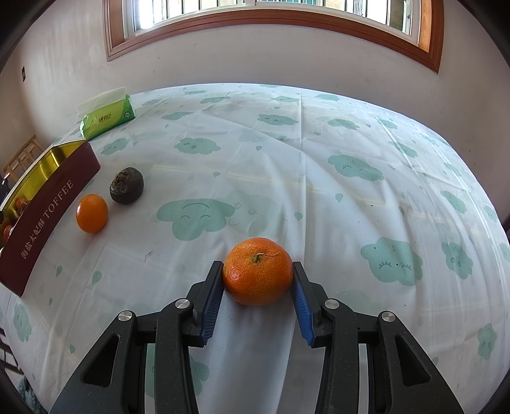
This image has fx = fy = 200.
Q1. If the rule is 'grab the green tissue pack unless it is farther from the camera than the dark brown fruit at 126,187', should the green tissue pack be grabbed?
A1. No

Q2. If this picture were rotated 180 degrees, would the green tissue pack end up to the left or right of the small round orange fruit at 257,269?
A2. Right

Q3. A shout from the camera bounces off each object. Which of the green tissue pack or the small round orange fruit at 257,269 sends its echo back slower?
A3. The green tissue pack

Q4. If every pixel's y were replaced by height minus y, which side would the green tissue pack land on, right or left?
A4. Left

Q5. Which way should a wrist camera swing, left or right, to re-center its view from the small round orange fruit at 257,269 to the dark brown fruit at 126,187?
A5. Left

